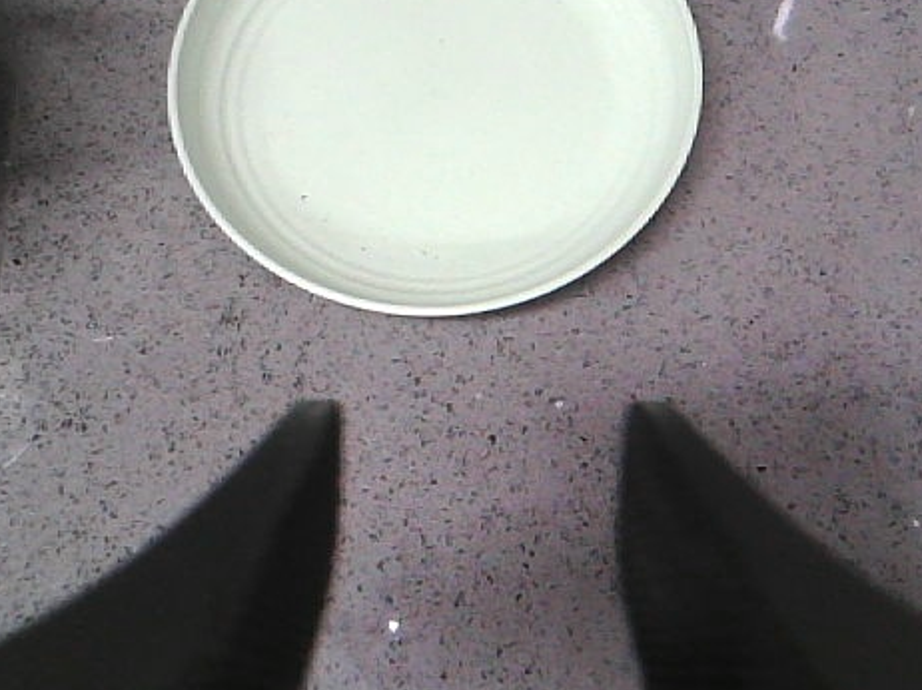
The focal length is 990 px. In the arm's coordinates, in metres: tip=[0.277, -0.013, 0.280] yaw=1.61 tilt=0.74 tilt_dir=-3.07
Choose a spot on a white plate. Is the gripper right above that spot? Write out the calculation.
White plate: pixel (436, 74)
Where the gripper would land: (493, 561)
Gap right in the image: about -0.024 m
Gap up in the image: about 0.181 m
Image right, in the arm's axes = (cos(yaw), sin(yaw)) = (cos(1.61), sin(1.61)) = (-0.039, 0.999)
Image up, in the arm's axes = (-sin(yaw), cos(yaw)) = (-0.999, -0.039)
Move = gap right * image right + gap up * image up = -0.024 * (-0.039, 0.999) + 0.181 * (-0.999, -0.039) = (-0.180, -0.031) m
New position = tip + move = (0.277, -0.013) + (-0.180, -0.031) = (0.097, -0.044) m
Distance to move = sqrt((-0.180)^2 + (-0.031)^2) = 0.183 m
Lined up (within 0.02 m)? 0.183 >= 0.02, so no
